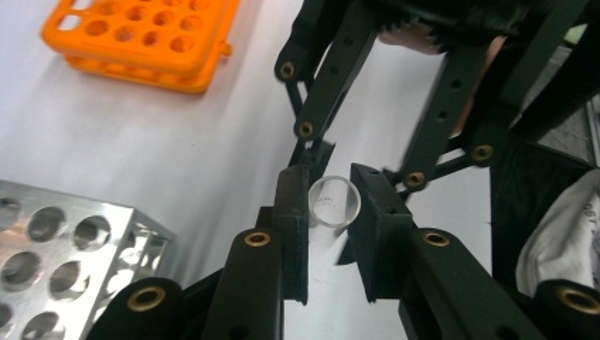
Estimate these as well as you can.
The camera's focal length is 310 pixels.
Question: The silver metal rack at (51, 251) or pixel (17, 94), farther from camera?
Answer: pixel (17, 94)

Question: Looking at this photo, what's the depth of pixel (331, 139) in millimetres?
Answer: ~271 millimeters

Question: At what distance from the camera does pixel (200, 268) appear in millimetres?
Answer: ~222 millimeters

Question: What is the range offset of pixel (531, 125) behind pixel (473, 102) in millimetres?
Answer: ~395 millimeters

